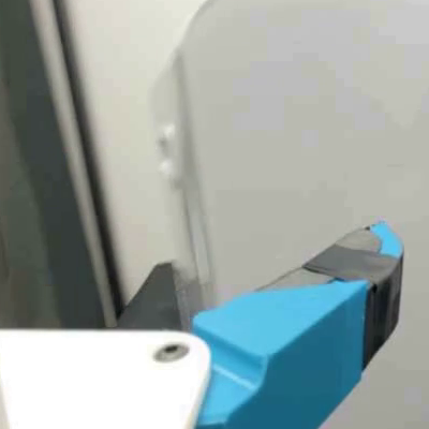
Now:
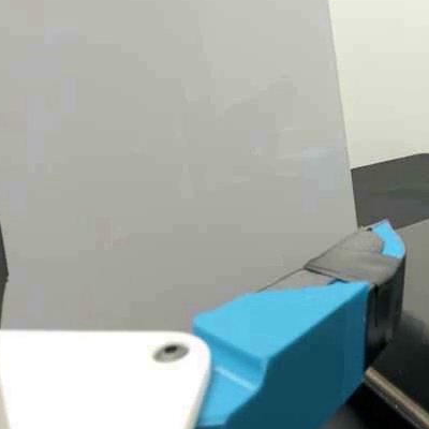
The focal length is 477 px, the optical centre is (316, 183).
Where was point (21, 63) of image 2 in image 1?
[283, 148]
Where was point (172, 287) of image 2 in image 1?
[389, 381]
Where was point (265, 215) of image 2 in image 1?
out of view
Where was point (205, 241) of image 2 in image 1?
[425, 334]
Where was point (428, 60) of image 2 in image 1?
out of view
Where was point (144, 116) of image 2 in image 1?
[382, 199]
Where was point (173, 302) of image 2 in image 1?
[389, 398]
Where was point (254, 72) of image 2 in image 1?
out of view
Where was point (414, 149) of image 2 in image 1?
out of view
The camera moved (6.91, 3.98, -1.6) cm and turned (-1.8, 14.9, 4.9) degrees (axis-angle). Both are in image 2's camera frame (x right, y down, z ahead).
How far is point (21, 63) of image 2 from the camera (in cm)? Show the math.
In image 1: (283, 148)
Lens distortion: too large to triangulate
Estimated depth: about 24.8 cm
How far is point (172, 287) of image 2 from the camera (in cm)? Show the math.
In image 1: (389, 381)
Lens distortion: small
With the camera's turn undone = (389, 381) rotated by (1.8, -14.9, -4.9) degrees = (280, 360)
Parallax in x = 280 - 172 = 108 px
Pixels from centre = 280 - 316 = -36 px
Depth = (focal length * move right - pixels from centre * move ahead) / parallax = (477 * 6.91 - (-36) * (-1.6)) / 108 = (3296.07 - 57.6) / 108 = 3238.47 / 108 = 30.0 cm
